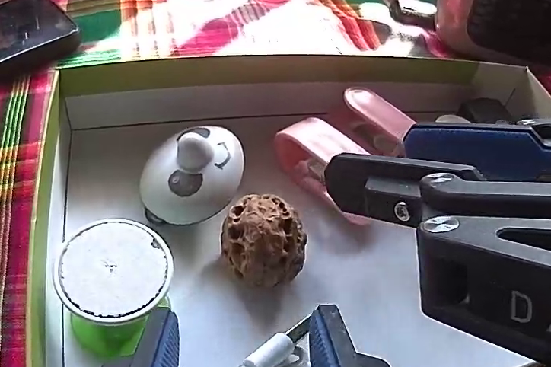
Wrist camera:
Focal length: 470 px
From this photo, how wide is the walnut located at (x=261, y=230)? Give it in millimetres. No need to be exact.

28 mm

